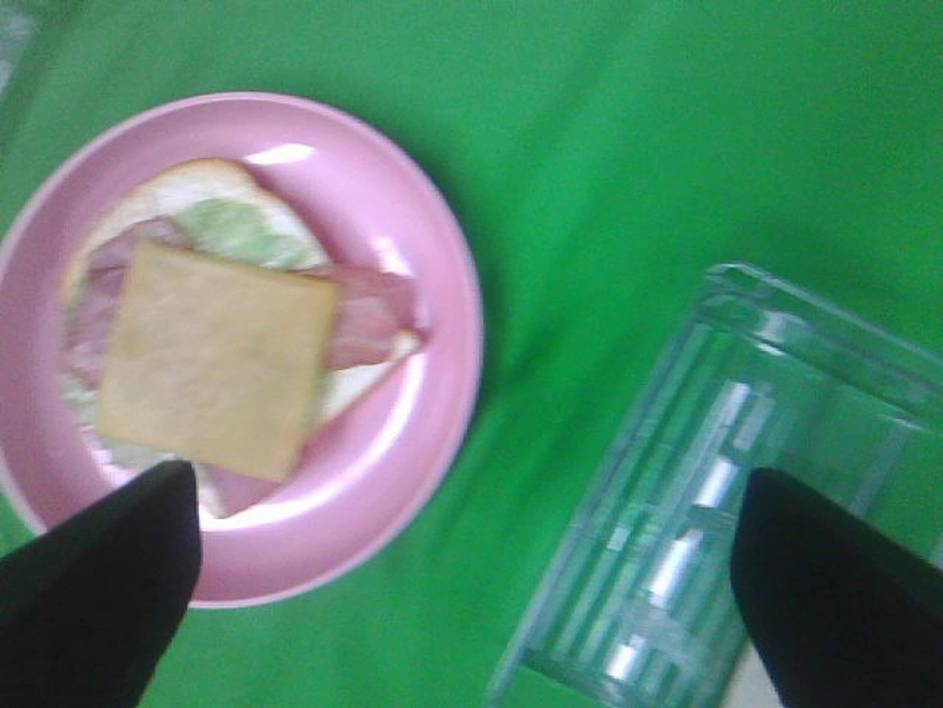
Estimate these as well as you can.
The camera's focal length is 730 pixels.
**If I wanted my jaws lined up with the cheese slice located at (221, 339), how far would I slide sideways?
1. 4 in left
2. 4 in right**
1. 4 in left

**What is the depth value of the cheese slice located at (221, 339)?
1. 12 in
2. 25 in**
1. 12 in

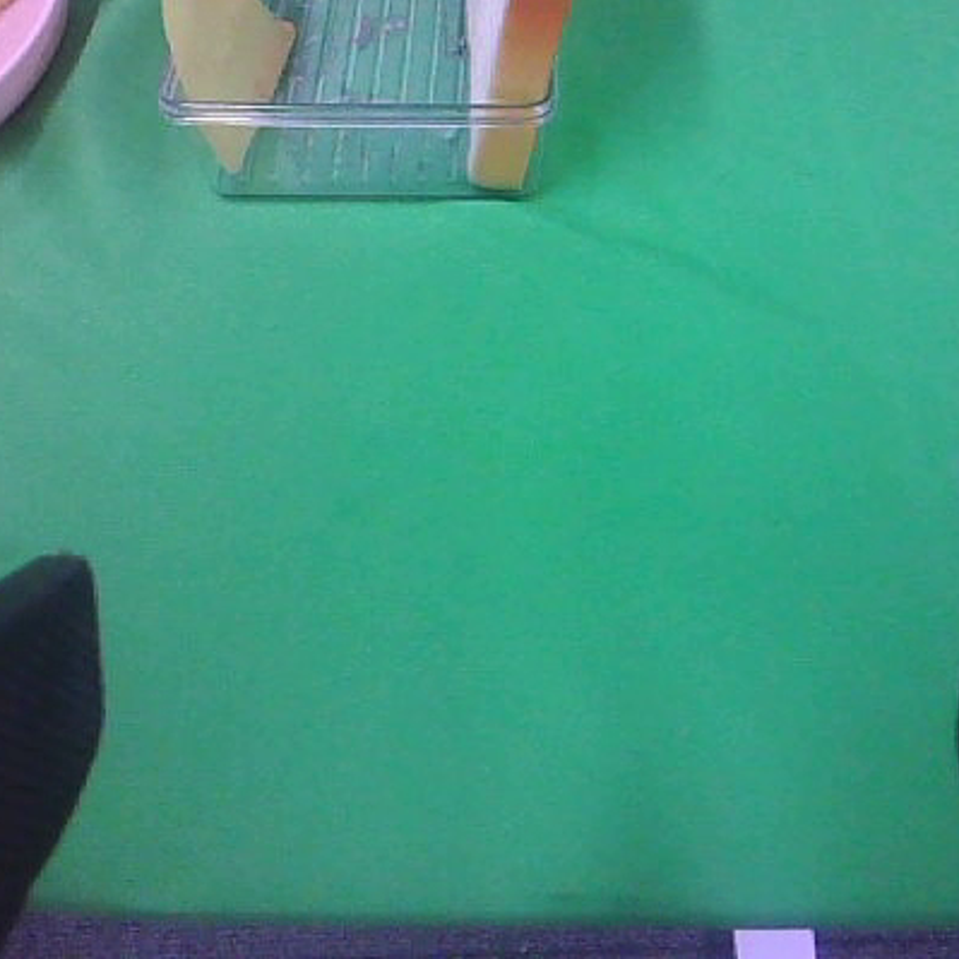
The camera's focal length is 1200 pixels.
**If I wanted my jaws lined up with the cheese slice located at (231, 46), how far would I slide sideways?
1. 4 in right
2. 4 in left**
2. 4 in left

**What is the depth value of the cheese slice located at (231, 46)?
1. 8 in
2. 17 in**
2. 17 in

